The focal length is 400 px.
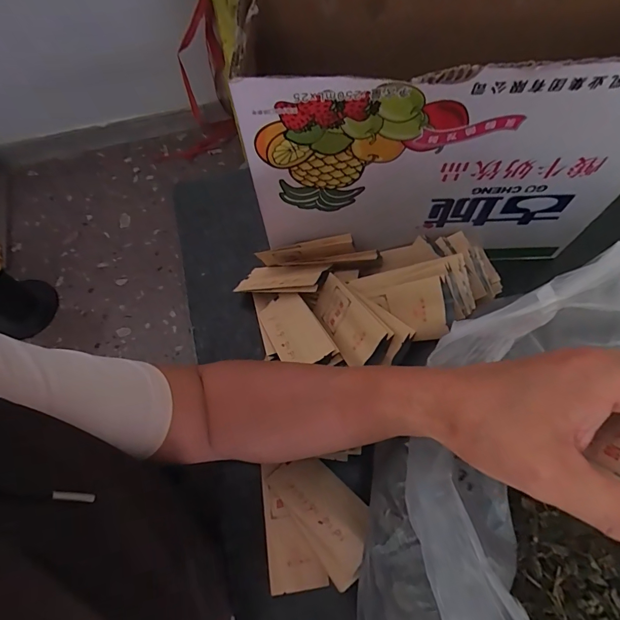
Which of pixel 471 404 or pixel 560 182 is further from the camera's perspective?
pixel 560 182

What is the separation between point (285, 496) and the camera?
378 millimetres

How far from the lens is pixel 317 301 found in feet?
1.42

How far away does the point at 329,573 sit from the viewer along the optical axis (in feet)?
1.15

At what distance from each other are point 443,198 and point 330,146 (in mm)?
132

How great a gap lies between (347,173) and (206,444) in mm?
263

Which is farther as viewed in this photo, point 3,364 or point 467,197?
point 467,197

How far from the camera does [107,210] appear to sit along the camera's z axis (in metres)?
1.57

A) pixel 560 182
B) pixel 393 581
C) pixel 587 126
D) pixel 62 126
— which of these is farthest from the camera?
pixel 62 126

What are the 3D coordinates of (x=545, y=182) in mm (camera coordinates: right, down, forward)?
(214, -116, 363)

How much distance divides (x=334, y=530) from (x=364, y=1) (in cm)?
44.0

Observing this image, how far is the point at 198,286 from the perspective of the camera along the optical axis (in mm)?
493

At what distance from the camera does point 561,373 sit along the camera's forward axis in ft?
0.60

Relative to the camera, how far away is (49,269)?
147.1 cm

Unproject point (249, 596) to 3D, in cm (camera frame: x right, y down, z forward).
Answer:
(-5.4, 25.4, 35.3)

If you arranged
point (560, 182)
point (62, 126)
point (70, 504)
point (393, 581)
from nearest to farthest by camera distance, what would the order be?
1. point (70, 504)
2. point (393, 581)
3. point (560, 182)
4. point (62, 126)

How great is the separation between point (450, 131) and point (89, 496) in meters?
0.35

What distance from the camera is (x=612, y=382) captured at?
173 mm

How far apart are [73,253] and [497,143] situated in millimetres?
1566

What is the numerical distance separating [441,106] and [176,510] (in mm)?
367

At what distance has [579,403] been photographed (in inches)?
6.99

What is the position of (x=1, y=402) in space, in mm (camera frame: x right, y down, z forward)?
(-161, 49, 208)

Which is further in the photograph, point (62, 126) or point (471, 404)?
point (62, 126)
